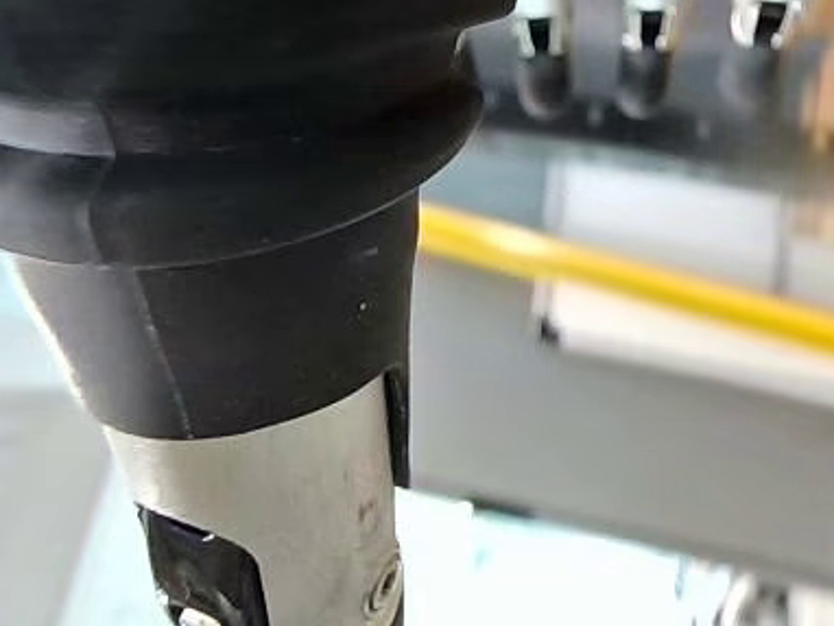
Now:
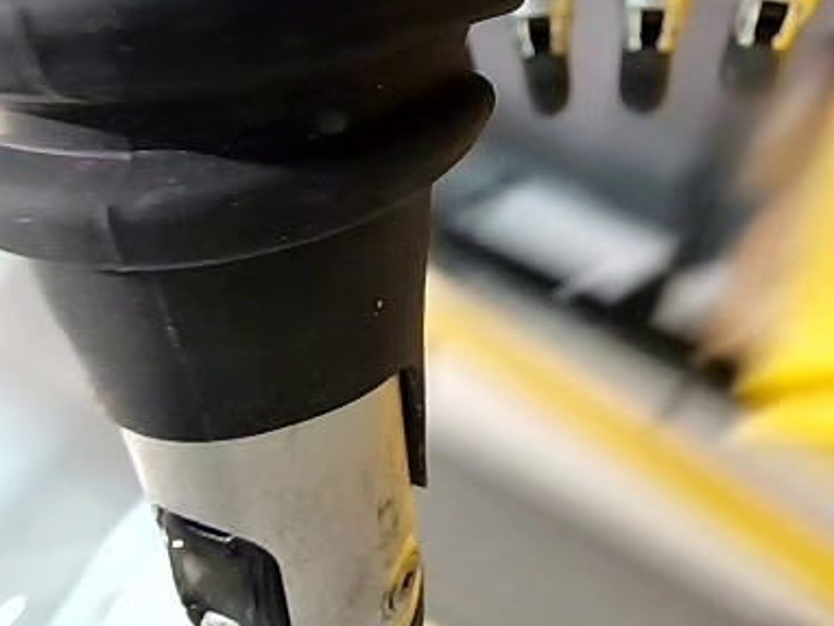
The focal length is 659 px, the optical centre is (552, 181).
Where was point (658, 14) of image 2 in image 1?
on the gripper
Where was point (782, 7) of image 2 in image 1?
on the gripper
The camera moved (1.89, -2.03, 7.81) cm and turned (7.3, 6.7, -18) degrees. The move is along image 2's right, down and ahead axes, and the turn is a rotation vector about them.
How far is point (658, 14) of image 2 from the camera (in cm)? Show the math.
In image 1: it moves with the camera, so can't triangulate
Depth by eye ≈ 14.4 cm
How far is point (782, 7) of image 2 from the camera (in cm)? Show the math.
In image 1: it moves with the camera, so can't triangulate
Depth by eye ≈ 12.5 cm
